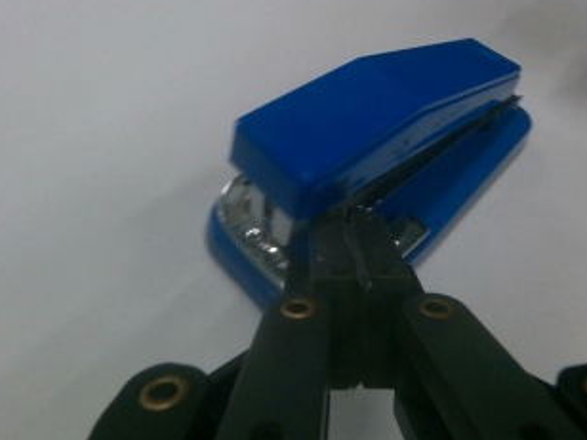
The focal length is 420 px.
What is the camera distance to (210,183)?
0.148 metres

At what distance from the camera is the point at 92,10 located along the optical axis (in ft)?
0.680

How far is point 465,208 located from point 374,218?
7.0cm

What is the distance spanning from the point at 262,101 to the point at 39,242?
9.9 cm

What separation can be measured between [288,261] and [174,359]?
0.046 metres

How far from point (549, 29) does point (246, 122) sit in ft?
0.744

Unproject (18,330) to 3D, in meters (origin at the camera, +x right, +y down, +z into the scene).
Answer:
(-0.075, 0.030, 0.114)

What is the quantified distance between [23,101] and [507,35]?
9.38 inches

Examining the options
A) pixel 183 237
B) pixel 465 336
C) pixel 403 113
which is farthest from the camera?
pixel 183 237

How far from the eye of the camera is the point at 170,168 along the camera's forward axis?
15.1cm

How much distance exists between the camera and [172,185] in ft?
0.482

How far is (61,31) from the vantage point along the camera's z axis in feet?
0.639

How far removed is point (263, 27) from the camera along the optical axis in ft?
0.686

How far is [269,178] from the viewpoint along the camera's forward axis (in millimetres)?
88

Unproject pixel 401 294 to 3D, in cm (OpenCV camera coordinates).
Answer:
(2.0, 1.3, 7.5)

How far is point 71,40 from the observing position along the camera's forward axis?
0.626 ft

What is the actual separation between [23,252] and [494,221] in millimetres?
156

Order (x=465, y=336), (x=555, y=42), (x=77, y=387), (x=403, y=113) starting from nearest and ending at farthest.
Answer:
(x=465, y=336) < (x=403, y=113) < (x=77, y=387) < (x=555, y=42)

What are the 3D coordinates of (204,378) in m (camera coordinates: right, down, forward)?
(-0.013, 0.023, 0.061)

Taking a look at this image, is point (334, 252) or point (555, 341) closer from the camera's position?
point (334, 252)

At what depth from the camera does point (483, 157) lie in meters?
0.150

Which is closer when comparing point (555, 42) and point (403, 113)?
point (403, 113)

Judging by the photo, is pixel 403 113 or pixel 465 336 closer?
pixel 465 336
